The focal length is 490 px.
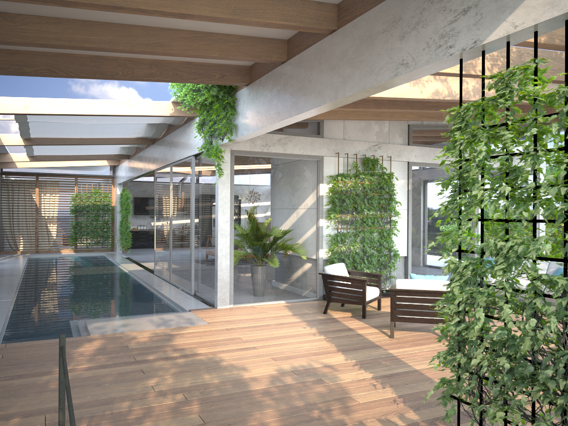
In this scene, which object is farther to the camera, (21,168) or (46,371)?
(21,168)

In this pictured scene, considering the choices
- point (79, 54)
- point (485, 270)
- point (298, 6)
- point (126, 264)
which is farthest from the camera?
point (126, 264)

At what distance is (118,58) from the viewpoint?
6.19 m

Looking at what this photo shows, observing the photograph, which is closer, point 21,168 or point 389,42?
point 389,42

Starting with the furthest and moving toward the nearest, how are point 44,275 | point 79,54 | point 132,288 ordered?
point 44,275, point 132,288, point 79,54

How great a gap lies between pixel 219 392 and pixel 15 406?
164 centimetres

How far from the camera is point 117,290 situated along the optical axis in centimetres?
1056

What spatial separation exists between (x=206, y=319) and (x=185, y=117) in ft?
14.9

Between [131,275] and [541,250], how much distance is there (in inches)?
458

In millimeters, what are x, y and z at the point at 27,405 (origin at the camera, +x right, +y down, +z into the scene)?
(-2098, 1572, 4022)

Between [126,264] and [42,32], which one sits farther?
[126,264]

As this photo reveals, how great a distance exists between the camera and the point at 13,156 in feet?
50.5

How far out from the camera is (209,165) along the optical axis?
8935 mm

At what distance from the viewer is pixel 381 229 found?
951cm

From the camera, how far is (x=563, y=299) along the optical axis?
280cm

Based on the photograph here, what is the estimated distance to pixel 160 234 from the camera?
40.3 ft

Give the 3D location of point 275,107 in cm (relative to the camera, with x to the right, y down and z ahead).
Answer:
(-11, -131, 615)

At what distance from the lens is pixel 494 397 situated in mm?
3277

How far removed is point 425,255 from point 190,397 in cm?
708

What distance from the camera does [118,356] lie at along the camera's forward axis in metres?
5.39

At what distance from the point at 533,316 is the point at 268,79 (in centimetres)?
443

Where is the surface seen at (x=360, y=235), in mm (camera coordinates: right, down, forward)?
(1420, 415, 9091)

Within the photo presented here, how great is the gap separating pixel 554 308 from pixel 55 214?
20.2 metres
